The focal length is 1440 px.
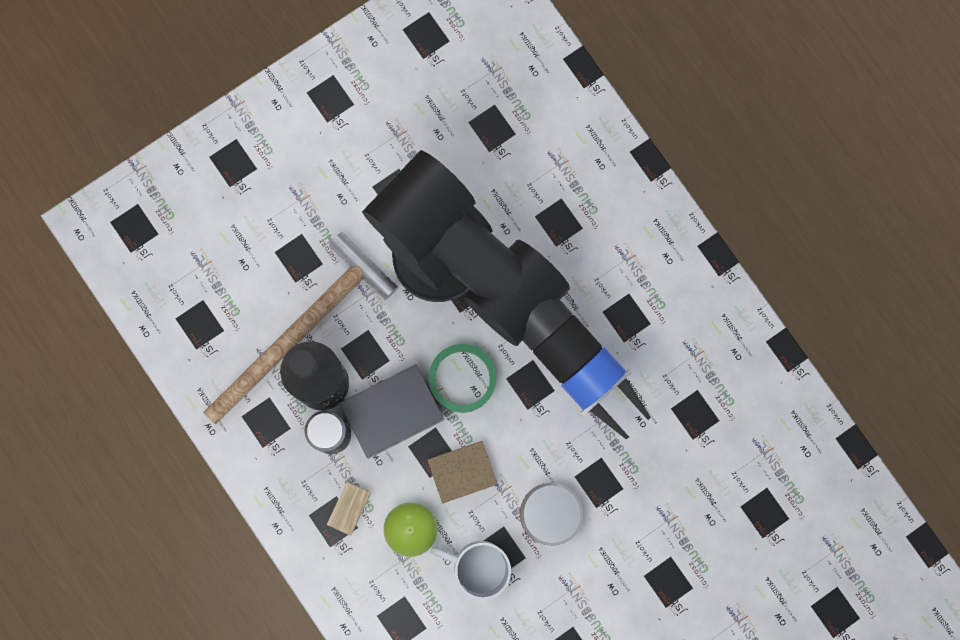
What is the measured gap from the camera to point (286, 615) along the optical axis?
9.433 feet

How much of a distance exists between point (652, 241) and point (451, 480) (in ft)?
1.447

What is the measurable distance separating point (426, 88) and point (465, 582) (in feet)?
2.287

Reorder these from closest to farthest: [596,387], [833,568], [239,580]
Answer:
1. [596,387]
2. [833,568]
3. [239,580]

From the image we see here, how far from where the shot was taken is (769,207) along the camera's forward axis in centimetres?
300.9

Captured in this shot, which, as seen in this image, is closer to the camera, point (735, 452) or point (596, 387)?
point (596, 387)

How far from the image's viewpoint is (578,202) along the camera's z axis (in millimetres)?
2041

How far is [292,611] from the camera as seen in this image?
113.25 inches

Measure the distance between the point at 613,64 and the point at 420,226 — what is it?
1413mm

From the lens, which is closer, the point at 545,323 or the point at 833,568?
the point at 545,323

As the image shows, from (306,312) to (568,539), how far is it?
0.475 meters

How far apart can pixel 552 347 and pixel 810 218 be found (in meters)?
1.310

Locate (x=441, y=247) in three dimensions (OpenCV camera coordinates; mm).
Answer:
(-48, -90, 1784)

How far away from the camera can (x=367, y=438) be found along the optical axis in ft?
6.370

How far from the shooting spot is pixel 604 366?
1.869m

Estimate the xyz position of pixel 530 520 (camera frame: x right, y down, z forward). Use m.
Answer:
(0.068, 0.271, 1.949)

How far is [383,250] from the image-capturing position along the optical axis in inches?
79.69

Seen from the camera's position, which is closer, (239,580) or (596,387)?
(596,387)

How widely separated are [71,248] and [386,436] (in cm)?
51.8

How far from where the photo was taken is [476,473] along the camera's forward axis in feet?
6.449

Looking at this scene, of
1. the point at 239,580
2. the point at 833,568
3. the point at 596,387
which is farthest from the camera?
the point at 239,580

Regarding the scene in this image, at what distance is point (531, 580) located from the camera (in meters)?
1.974

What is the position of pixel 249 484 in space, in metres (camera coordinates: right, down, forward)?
(-0.317, 0.226, 1.978)
